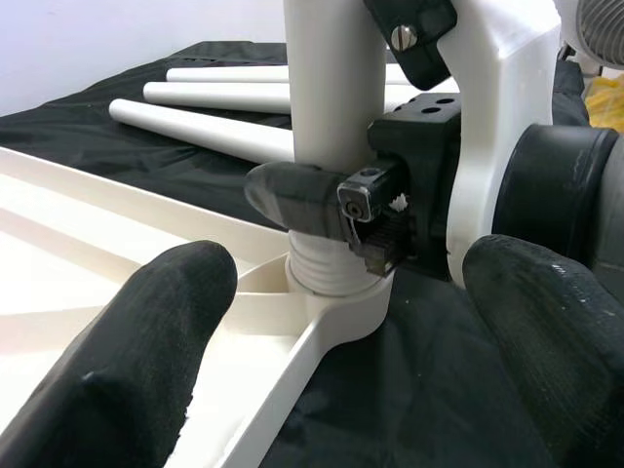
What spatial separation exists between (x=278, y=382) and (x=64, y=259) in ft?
0.612

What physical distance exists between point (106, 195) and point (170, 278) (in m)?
0.260

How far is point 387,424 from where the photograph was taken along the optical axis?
16.7 cm

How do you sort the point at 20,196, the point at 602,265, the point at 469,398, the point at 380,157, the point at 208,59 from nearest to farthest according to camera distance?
the point at 602,265
the point at 380,157
the point at 469,398
the point at 20,196
the point at 208,59

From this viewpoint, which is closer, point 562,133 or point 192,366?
point 192,366

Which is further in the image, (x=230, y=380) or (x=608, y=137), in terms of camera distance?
(x=230, y=380)

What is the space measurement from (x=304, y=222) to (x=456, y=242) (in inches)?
2.35

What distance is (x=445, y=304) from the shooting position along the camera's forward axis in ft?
0.711

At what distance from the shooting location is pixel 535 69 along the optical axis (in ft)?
0.344

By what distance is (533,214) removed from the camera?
0.105 m

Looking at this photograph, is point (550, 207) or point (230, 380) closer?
point (550, 207)

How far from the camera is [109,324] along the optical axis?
6.2 cm

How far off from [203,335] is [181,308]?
13 millimetres

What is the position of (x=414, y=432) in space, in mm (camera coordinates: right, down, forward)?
(41, 84, 163)

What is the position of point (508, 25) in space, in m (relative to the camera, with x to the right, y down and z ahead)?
(0.046, -0.049, 0.093)

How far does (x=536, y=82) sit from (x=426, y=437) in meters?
0.138

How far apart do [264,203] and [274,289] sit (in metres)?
0.061

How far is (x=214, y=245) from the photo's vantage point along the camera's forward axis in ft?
0.317

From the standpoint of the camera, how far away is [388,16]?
0.100 m

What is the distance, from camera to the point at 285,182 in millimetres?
150

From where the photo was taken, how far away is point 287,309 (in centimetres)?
19.1

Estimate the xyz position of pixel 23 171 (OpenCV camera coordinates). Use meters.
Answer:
(-0.259, -0.054, 0.346)

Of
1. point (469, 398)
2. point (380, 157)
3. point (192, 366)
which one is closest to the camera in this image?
point (192, 366)
